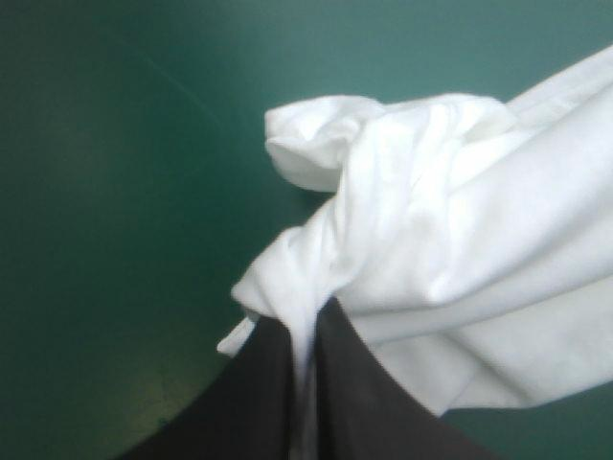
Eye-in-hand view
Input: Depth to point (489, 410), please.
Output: 17.7 cm
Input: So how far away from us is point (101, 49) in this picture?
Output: 23.5 cm
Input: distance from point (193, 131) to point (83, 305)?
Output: 9.4 cm
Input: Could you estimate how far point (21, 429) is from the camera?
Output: 21.3 cm
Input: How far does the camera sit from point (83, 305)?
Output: 21.7 cm
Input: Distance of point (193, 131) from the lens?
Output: 22.2 cm
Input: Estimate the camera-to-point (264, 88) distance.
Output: 22.1 cm
